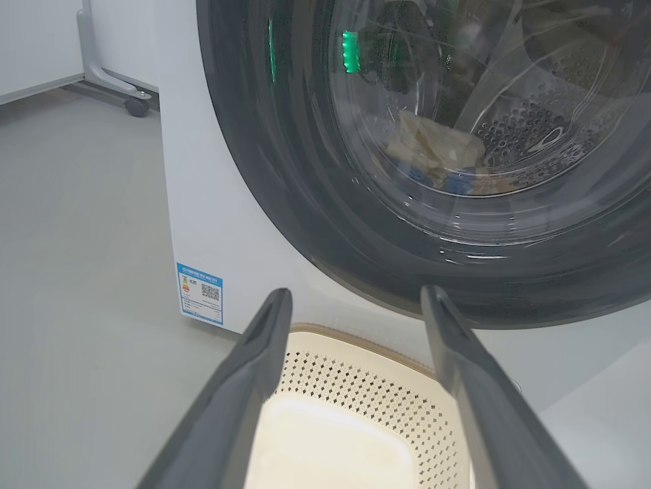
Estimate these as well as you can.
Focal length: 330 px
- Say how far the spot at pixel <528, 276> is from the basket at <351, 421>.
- 30.2 centimetres.
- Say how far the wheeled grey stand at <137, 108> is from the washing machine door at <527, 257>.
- 96.9 centimetres.
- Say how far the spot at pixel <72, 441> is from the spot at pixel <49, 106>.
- 87.7 centimetres.
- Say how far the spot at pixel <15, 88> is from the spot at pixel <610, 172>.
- 110.5 centimetres.
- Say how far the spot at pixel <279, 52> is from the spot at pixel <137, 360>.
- 41.7 centimetres.
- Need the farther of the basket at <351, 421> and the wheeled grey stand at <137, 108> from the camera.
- The wheeled grey stand.
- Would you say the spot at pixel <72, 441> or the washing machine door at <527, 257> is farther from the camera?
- The spot at pixel <72, 441>.
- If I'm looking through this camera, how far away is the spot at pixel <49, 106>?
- 86.7 centimetres.
